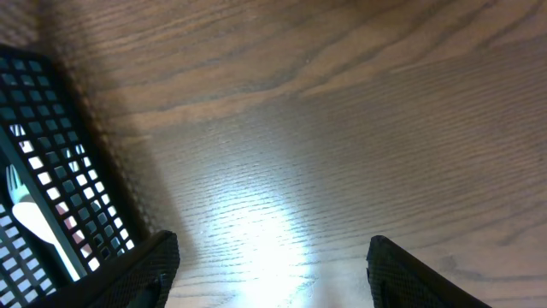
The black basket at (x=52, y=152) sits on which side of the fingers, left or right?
left
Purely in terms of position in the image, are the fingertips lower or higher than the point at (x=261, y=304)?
higher
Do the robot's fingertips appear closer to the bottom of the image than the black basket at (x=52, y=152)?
yes
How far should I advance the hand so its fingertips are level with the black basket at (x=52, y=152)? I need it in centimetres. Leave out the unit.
11.9
